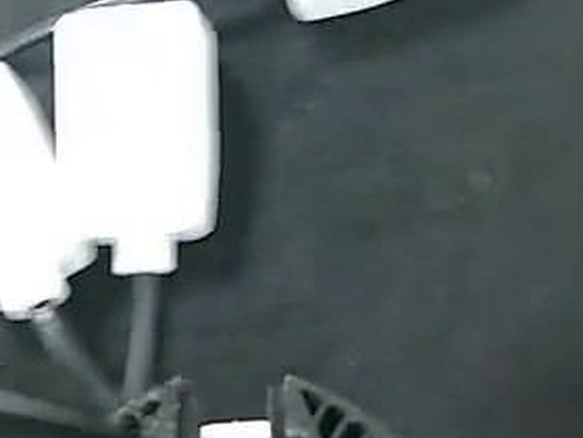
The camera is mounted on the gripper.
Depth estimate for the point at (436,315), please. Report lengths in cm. 19.8 centimeters
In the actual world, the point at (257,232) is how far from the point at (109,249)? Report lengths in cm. 3.4 centimeters
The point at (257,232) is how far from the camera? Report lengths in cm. 21.1 centimeters
